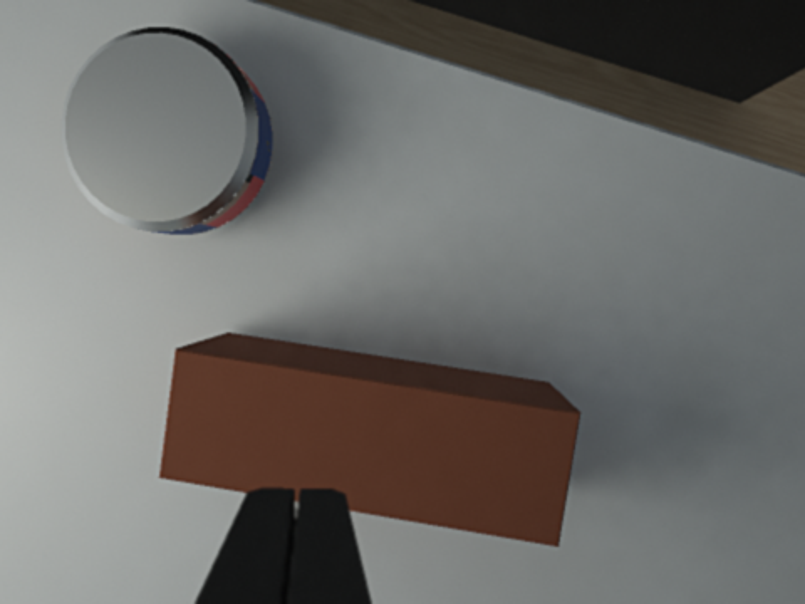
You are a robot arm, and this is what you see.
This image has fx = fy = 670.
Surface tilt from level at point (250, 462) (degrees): 0
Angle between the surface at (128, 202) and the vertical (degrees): 90
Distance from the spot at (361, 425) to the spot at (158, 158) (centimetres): 13.8
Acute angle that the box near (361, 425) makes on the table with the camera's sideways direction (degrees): 8
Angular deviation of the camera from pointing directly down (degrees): 4
